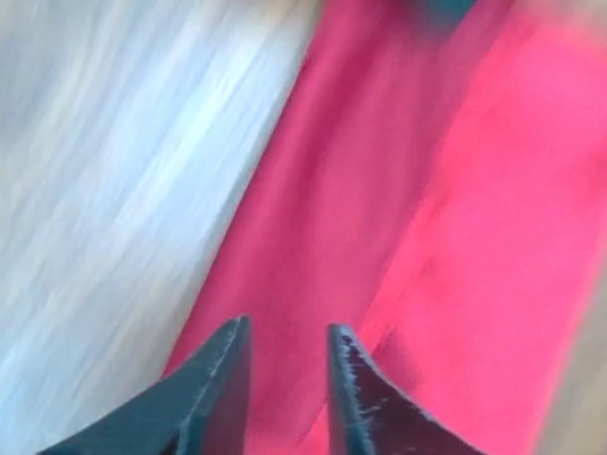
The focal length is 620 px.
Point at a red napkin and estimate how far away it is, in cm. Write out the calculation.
Pixel: (433, 201)
Edge pixels: (257, 167), (582, 310)
Apparent size = √((582 - 257)² + (310 - 167)²) = 355 px
Physical size ≈ 15.5 cm
Distance from the camera = focal length · physical size / apparent size = 620 · 15.5 / 355 = 27.1 cm
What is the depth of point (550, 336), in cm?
26.9
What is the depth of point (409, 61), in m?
0.257
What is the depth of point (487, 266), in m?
0.261
